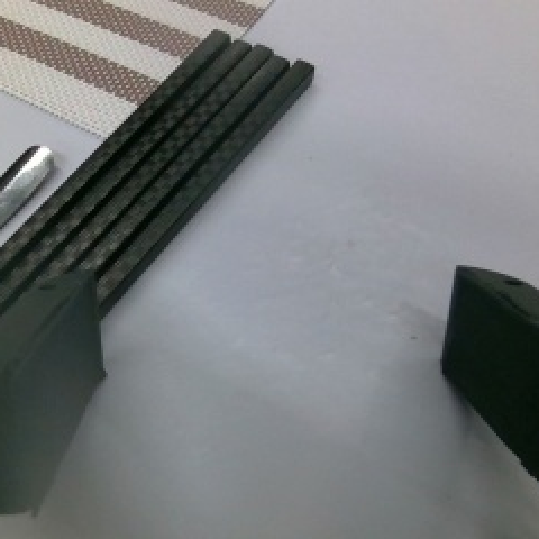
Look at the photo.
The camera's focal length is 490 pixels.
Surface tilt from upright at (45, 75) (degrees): 90°
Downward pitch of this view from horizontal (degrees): 62°
